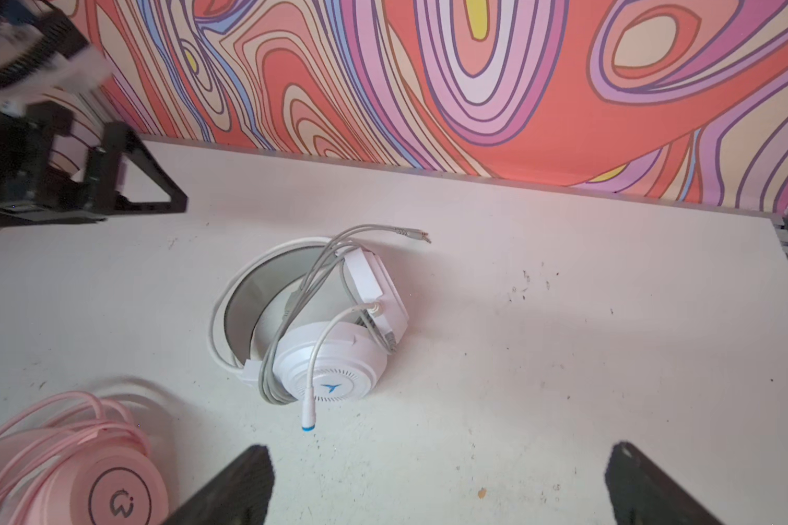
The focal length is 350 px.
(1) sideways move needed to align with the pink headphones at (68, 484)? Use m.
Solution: Left: 0.251 metres
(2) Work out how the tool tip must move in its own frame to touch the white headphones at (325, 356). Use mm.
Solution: Left: 88 millimetres, down: 101 millimetres, forward: 158 millimetres
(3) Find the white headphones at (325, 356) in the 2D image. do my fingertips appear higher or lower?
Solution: Lower
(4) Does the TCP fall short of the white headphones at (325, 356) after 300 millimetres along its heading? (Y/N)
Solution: N
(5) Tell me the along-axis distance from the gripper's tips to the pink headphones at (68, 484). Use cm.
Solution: 9.0 centimetres
